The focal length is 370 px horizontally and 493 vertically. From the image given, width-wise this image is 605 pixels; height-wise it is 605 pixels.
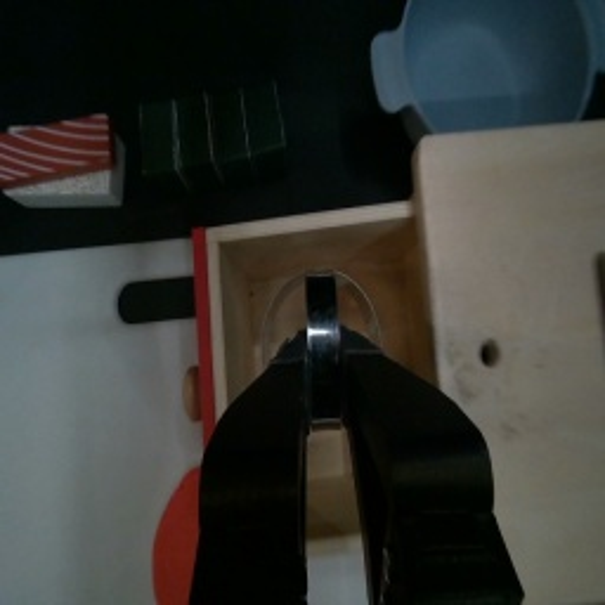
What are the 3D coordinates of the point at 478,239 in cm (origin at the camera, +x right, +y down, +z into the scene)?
(8.6, -2.3, 17.7)

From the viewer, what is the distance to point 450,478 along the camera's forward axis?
0.070 m

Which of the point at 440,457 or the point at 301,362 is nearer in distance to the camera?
the point at 440,457

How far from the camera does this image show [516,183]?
181 mm

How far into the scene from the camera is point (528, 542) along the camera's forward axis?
0.537ft

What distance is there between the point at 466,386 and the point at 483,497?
108mm

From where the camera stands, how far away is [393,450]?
7.3 centimetres

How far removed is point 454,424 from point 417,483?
0.040 ft

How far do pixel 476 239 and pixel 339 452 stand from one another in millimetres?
128

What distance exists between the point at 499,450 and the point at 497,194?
0.091 meters

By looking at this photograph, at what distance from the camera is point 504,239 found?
17.7 cm

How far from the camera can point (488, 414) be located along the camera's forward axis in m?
0.169

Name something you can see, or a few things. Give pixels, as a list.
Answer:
- drawer (256,332)
- round metal cutter (320,303)

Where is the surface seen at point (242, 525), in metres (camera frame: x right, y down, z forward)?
(-0.011, 0.031, 0.069)

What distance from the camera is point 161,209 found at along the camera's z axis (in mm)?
267

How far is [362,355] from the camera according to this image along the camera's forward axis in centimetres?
11.0

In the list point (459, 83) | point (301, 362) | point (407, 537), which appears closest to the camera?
point (407, 537)

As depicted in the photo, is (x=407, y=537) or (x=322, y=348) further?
(x=322, y=348)
